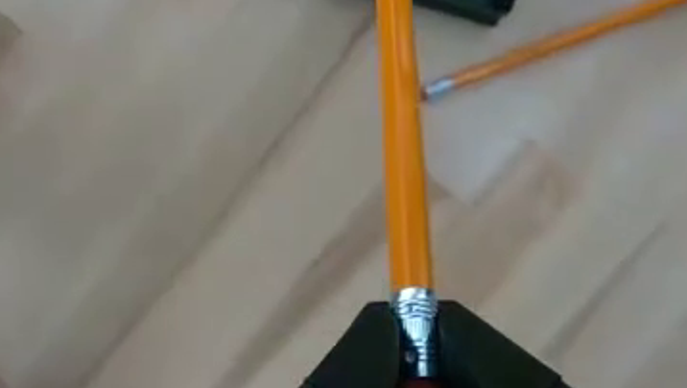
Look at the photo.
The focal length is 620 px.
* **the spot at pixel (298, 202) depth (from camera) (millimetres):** 340
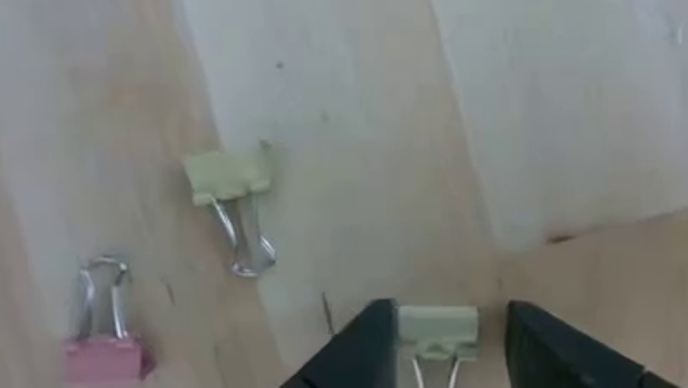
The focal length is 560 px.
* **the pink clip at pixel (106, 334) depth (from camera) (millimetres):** 114
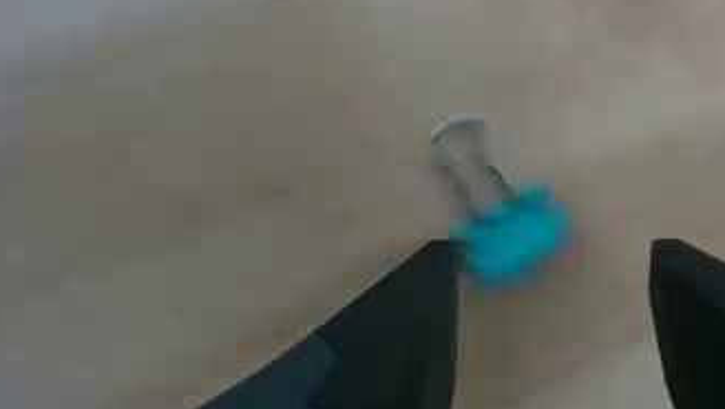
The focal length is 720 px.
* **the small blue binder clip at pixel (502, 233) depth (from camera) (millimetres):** 105
